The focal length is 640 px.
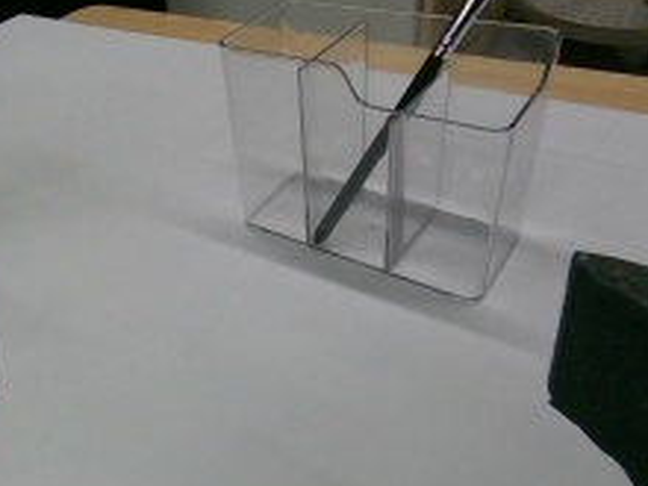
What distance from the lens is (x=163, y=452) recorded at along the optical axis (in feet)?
0.76

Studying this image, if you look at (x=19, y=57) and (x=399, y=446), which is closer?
(x=399, y=446)

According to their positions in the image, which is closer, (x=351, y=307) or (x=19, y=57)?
(x=351, y=307)

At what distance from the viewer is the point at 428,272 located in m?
0.29

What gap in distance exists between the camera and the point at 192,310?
290 mm

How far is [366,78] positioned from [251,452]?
0.18 m

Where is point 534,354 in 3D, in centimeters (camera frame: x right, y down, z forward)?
(8.0, 4.4, 26.9)

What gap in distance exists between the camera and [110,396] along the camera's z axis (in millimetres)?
252

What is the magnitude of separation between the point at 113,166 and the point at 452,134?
0.23 meters

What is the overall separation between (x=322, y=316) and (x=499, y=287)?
7.9cm

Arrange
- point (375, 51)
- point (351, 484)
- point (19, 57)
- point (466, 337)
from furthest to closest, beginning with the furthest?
point (19, 57) → point (375, 51) → point (466, 337) → point (351, 484)

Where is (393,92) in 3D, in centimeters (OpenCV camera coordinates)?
(3.2, -7.2, 31.7)

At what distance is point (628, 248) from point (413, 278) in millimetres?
100

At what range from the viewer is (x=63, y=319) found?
0.939ft

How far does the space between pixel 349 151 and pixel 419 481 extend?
0.427 feet

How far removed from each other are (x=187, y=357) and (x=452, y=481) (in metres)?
0.11

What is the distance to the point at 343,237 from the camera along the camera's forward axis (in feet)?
1.01

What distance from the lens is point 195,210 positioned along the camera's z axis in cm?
35.3

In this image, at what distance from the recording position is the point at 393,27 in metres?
0.30

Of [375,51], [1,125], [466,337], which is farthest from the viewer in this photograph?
[1,125]

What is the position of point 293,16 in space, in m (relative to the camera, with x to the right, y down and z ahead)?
(-0.016, -0.111, 0.313)

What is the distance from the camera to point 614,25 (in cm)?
178.7

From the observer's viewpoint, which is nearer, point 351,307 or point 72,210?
point 351,307
